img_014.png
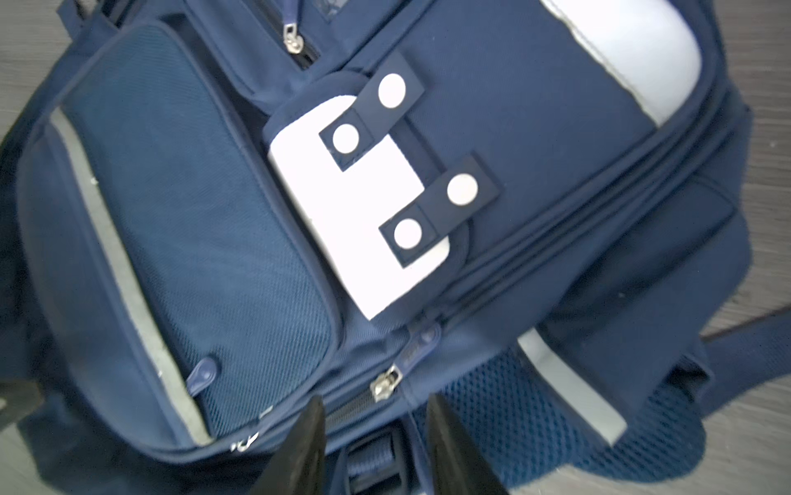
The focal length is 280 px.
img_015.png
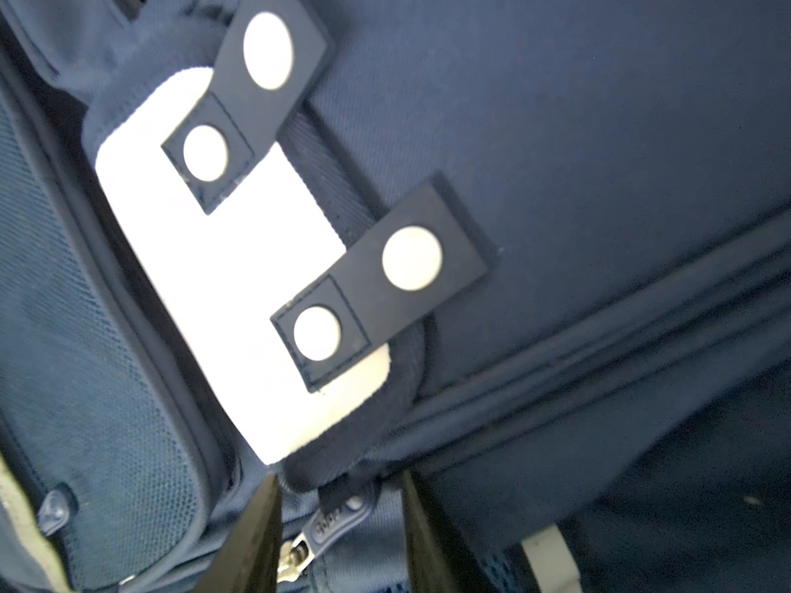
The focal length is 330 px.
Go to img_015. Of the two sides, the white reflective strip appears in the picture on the right.
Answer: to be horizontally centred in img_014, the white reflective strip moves left.
